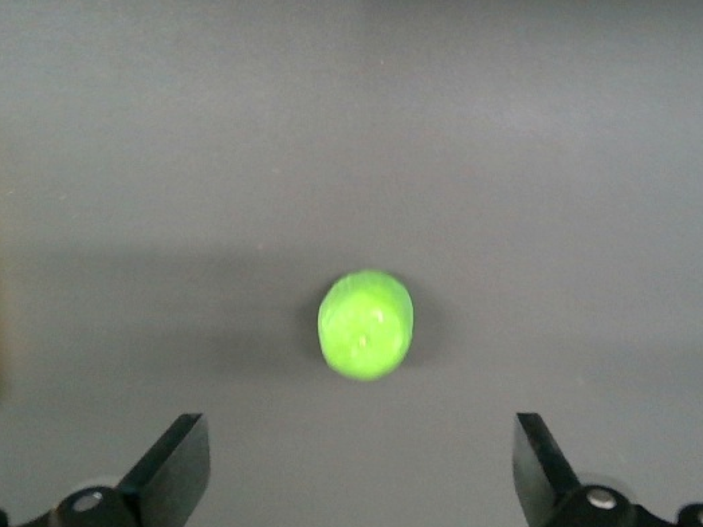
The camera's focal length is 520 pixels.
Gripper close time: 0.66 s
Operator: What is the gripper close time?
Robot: 0.66 s
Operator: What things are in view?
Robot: A shiny bright green rounded object and two dark gripper fingers are in view.
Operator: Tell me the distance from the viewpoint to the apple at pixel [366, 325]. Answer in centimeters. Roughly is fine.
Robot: 36 cm
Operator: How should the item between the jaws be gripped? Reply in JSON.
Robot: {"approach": "from above, centred on the item", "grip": "close both jaws evenly on opposite sides", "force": "gentle", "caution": "it is rounded and may roll"}
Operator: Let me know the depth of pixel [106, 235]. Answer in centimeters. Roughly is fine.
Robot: 44 cm
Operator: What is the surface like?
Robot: It is a plain, smooth-looking grey surface.
